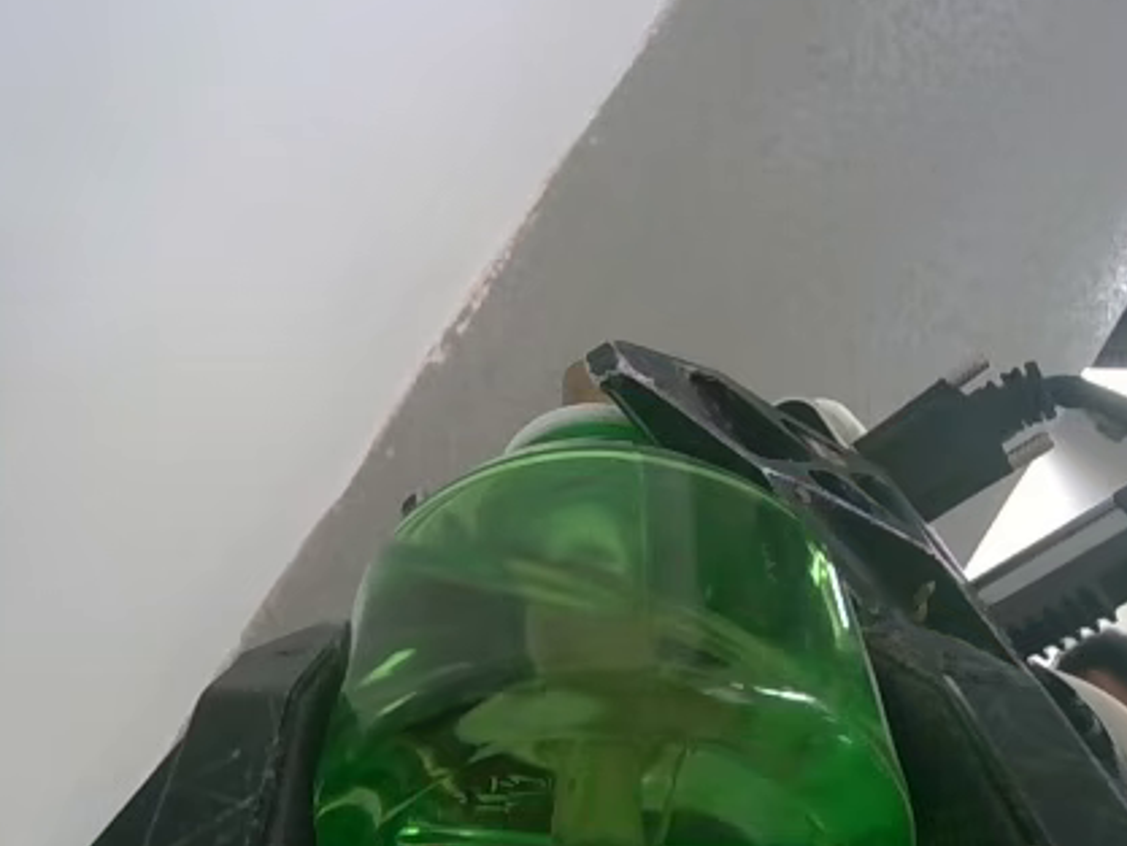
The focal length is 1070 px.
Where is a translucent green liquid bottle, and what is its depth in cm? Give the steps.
Location: (614, 793)
Edges: (316, 809), (869, 671)
Apparent span = sqrt((869 - 316)**2 + (809 - 671)**2) = 570 px
True span ~ 4.1 cm
Depth = focal length * true span / apparent span = 1070 * 4.1 / 570 = 7.7 cm
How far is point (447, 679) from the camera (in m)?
0.073
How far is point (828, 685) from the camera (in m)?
0.073
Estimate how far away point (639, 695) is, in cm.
7.0
